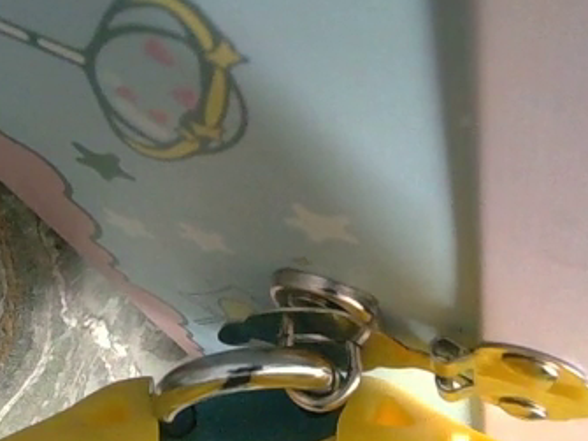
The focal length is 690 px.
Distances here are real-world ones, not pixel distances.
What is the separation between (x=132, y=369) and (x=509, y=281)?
0.088 m

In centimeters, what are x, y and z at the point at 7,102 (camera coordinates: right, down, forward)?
(-3.0, -1.2, 7.0)

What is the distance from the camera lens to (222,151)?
0.220 feet

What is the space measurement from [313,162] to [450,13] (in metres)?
0.022

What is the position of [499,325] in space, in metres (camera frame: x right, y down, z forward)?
(0.023, 0.012, 0.080)

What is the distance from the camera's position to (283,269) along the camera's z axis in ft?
0.282

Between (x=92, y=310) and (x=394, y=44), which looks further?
(x=92, y=310)

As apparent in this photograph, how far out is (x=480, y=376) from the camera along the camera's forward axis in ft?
0.286

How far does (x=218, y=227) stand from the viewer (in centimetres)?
8.2

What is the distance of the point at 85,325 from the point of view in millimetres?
119

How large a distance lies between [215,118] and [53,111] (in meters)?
0.019

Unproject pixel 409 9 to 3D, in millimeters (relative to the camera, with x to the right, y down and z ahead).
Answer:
(8, -14, 47)

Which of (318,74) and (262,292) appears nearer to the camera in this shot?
(318,74)

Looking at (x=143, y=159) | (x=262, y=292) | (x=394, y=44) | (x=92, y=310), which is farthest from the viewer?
(x=92, y=310)

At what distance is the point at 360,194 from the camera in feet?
0.220

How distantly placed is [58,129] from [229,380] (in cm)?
3.5

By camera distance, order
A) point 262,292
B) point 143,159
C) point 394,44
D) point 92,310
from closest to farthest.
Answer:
point 394,44 → point 143,159 → point 262,292 → point 92,310

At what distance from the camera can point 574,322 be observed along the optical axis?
75mm

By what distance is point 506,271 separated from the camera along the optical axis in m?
0.071

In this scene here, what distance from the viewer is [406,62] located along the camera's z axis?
5.1cm
